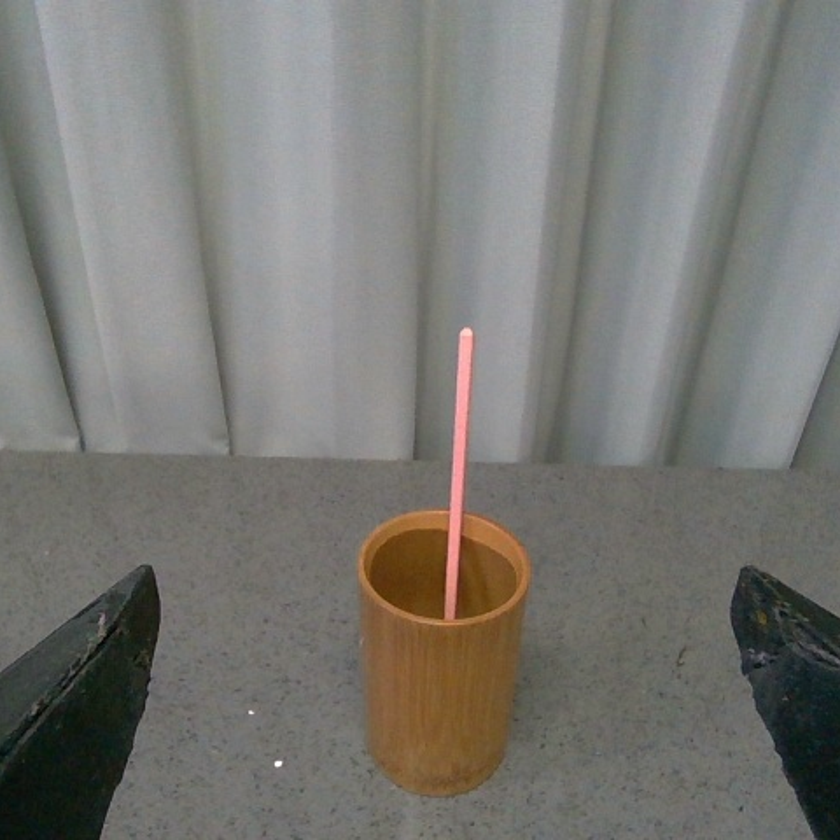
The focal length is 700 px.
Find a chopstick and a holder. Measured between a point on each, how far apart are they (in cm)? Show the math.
Chopstick: at (457, 469), depth ≈ 35.9 cm
Holder: at (443, 653), depth ≈ 31.1 cm
Difference across the image ≈ 8.0 cm
Depth difference = 35.9 - 31.1 = 4.8 cm
Total distance = sqrt(difference across the image^2 + depth difference^2) = sqrt(8.0^2 + 4.8^2) = 9.3 cm
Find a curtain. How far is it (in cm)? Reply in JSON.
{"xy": [342, 210], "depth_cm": 52.1}
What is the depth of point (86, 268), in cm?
54.3
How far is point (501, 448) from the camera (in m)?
0.644
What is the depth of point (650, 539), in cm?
54.5
